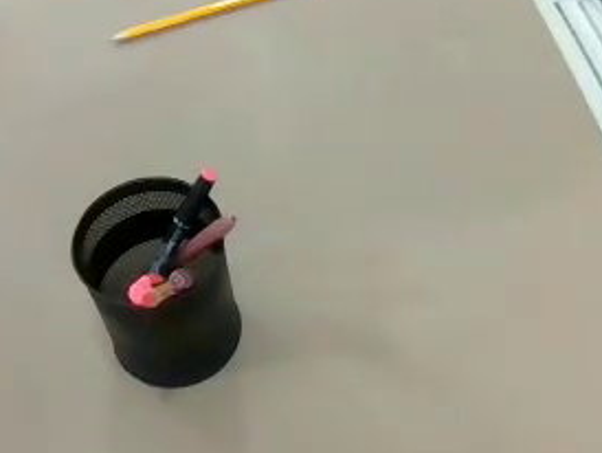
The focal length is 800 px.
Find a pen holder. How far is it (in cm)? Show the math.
Location: (172, 344)
Edge pixels: (116, 187), (205, 378)
Size in pixels = sqrt((205 - 116)^2 + (378 - 187)^2) = 211 px
Physical size ≈ 12.4 cm
Distance = focal length * physical size / size in pixels = 800 * 12.4 / 211 = 47.0 cm
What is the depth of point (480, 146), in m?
0.55
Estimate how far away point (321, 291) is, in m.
0.50
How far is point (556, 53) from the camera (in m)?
0.58
